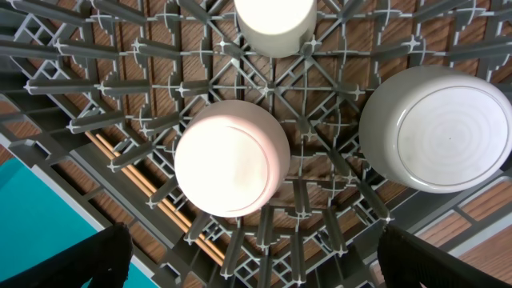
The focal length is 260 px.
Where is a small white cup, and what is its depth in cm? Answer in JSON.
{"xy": [276, 23], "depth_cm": 18.3}
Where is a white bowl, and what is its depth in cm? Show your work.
Location: (436, 127)
Edges: (417, 188), (457, 71)
Span in pixels = sqrt((457 - 417)**2 + (188 - 71)**2) = 124 px
True span ~ 10.0 cm
Depth = focal length * true span / span in pixels = 260 * 10.0 / 124 = 21.0 cm
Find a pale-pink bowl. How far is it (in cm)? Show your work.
Location: (233, 156)
Edges: (194, 205), (268, 112)
Span in pixels = sqrt((268 - 194)**2 + (205 - 112)**2) = 119 px
True span ~ 11.5 cm
Depth = focal length * true span / span in pixels = 260 * 11.5 / 119 = 25.1 cm
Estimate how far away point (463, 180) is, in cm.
21.2
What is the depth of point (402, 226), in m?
0.280
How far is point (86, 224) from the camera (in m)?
0.379
